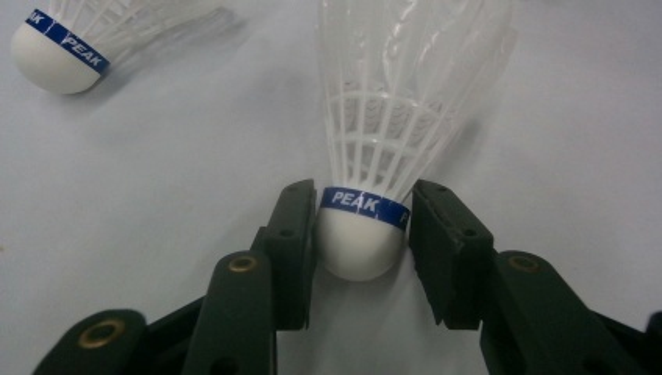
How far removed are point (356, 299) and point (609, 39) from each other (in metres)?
0.17

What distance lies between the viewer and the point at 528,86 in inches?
5.71

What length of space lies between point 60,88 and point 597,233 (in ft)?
0.65

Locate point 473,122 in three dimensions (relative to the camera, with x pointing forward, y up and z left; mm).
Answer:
(136, 26, -57)

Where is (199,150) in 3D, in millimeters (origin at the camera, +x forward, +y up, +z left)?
(125, 14, 49)

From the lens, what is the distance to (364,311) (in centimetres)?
10.2

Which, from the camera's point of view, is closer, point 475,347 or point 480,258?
point 480,258

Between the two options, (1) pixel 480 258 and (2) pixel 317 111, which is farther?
(2) pixel 317 111

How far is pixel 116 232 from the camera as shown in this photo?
0.11m

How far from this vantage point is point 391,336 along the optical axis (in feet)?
0.33

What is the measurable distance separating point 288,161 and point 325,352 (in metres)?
0.07

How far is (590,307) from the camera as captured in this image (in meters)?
0.10

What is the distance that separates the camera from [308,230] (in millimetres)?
79

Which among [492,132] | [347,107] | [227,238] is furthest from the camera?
[492,132]

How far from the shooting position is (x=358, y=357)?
0.10 m

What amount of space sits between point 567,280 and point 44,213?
6.85 inches

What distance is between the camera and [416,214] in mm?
90

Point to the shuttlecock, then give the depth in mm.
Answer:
[391, 141], 86 mm
